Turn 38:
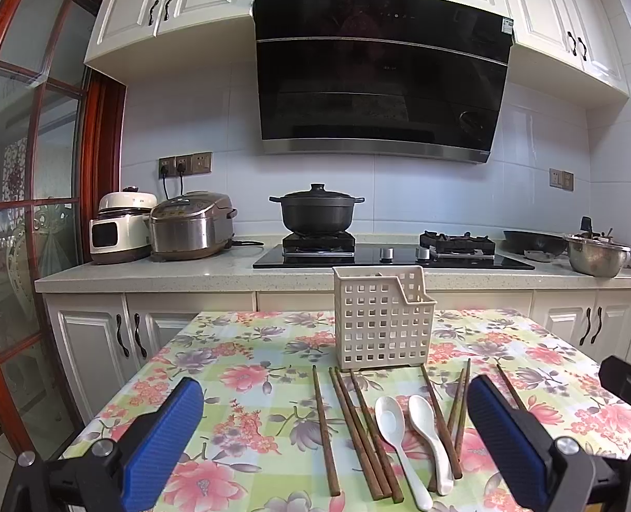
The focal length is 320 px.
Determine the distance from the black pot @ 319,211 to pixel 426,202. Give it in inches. That's roughly 23.0 in.
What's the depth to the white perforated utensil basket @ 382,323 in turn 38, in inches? Its depth is about 17.8 in.
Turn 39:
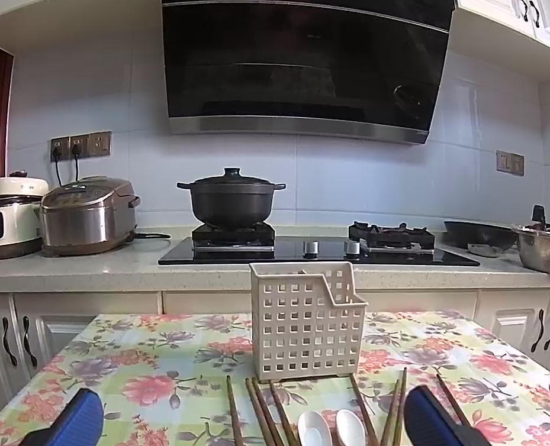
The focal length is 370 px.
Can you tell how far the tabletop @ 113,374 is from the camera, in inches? It's 17.8 in away.
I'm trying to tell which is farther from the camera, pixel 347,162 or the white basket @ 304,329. Pixel 347,162, by depth.
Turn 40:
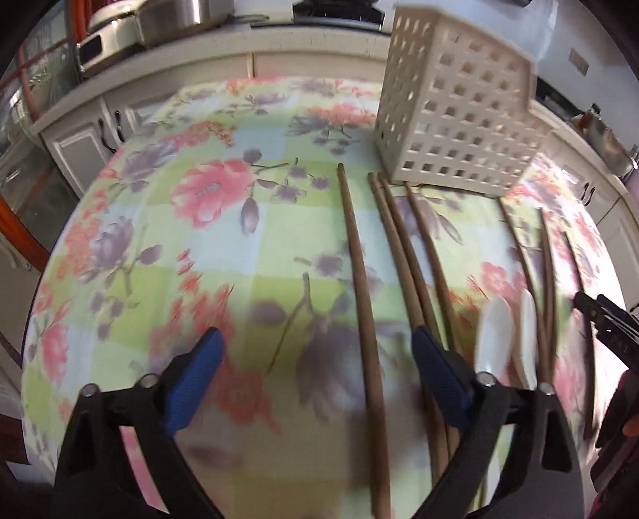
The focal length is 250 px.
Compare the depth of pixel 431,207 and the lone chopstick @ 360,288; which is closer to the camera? The lone chopstick @ 360,288 is in front.
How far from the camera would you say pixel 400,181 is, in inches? Maybe 7.6 in.
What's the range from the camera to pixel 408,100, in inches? Pixel 408,100 sits about 5.4 in away.
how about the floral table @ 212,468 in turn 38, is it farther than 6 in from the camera Yes
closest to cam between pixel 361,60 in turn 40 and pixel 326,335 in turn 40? Should be pixel 326,335 in turn 40.
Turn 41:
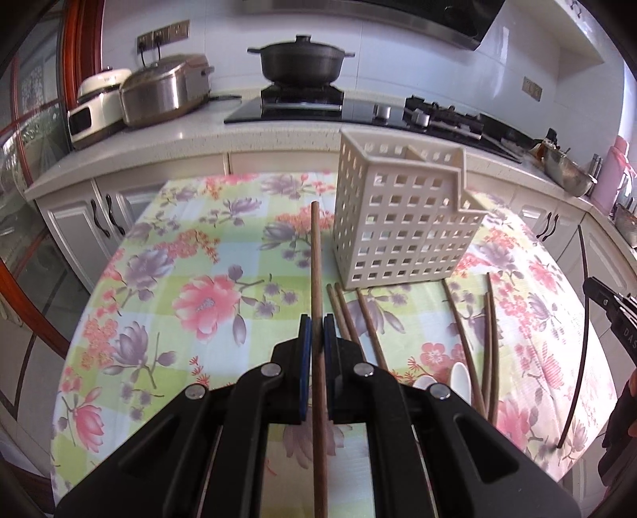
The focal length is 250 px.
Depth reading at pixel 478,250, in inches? Maybe 13.1 in.
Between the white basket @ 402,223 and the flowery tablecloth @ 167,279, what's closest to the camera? The white basket is nearer.
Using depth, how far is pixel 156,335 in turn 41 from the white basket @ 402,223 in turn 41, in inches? Straight line: 10.3 in.
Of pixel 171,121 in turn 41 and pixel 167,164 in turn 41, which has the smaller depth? Pixel 167,164 in turn 41 is closer.
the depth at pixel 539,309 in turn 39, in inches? It's roughly 32.5 in from the lens.
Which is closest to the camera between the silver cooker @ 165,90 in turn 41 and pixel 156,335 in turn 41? That's pixel 156,335 in turn 41.
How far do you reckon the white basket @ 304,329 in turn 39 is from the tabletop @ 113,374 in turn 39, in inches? ~11.0 in
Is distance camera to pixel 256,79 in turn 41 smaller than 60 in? Yes
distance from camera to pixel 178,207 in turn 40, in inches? Pixel 178,207 in turn 40 sits about 6.7 in away.
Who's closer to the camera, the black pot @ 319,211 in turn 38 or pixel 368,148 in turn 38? The black pot @ 319,211 in turn 38 is in front.
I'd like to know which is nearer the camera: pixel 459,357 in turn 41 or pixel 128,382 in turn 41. The nearer one is pixel 128,382 in turn 41.
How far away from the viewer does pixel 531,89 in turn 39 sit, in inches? Roughly 54.3 in from the viewpoint.
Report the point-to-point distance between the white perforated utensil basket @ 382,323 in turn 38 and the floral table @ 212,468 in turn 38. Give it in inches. Somewhere around 11.9 in.
